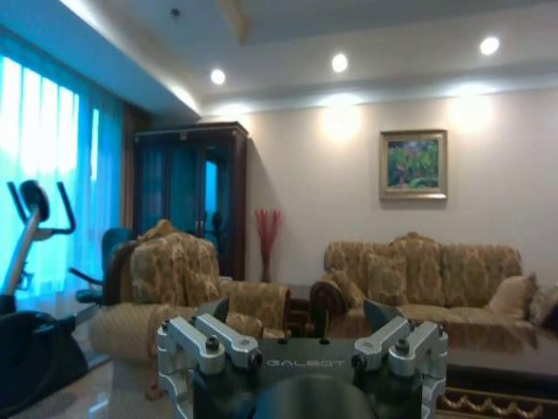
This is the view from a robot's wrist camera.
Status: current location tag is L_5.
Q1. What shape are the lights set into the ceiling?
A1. Round

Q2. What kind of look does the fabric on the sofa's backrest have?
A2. An ornate brown and gold pattern

Q3. Camera-to-pixel (91, 92) range?
A3. 354 centimetres.

Q4. So which is further, pixel (139, 147) or pixel (120, 288)?
A4. Pixel (139, 147).

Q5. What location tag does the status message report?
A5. The status message reports location tag L_5.

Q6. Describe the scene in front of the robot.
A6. This is a living room with an ornate sofa and a matching armchair, a dark wooden cabinet and a framed picture on a pale wall. An exercise bike stands on the left near a bright window with sheer curtains. The robot's gripper is visible at the bottom of the view.

Q7. Let me know the depth of the framed painting at (413, 165).
A7. 355 centimetres.

